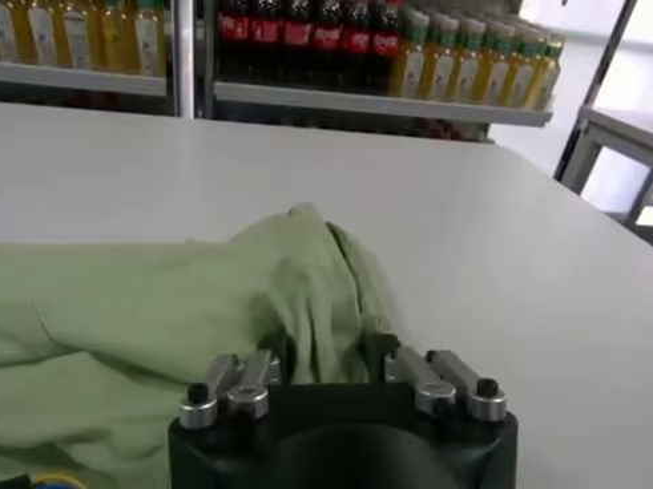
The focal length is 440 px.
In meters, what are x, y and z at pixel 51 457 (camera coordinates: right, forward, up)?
(-0.127, 0.198, -0.098)

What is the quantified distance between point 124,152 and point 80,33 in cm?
70.1

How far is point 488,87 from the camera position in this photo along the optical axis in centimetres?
113.3

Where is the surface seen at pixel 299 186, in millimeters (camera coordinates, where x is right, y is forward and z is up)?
(-26, 423, 55)

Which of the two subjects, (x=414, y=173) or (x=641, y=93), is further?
(x=641, y=93)

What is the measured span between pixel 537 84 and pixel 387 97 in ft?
1.334

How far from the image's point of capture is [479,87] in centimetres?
113.6

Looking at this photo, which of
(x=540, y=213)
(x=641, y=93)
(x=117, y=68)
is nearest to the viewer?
(x=540, y=213)

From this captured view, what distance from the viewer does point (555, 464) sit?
7.91 inches

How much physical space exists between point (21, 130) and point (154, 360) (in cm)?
35.5

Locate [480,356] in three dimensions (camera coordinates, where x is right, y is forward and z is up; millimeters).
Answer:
(89, 256, -65)

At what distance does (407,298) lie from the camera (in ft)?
0.970

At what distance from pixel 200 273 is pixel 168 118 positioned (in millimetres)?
339

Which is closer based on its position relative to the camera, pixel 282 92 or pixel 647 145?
pixel 647 145

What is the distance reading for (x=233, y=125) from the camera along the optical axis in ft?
1.796

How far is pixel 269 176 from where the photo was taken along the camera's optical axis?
1.424 ft

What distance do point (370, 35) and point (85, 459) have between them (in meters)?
1.055

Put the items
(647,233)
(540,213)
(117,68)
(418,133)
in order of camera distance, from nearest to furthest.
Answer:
(540,213) < (117,68) < (418,133) < (647,233)

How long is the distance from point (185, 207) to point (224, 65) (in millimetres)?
781

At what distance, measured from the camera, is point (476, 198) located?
46.0 cm

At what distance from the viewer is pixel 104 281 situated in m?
0.251

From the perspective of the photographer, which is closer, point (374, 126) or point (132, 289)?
point (132, 289)

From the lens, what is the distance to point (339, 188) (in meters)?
0.433
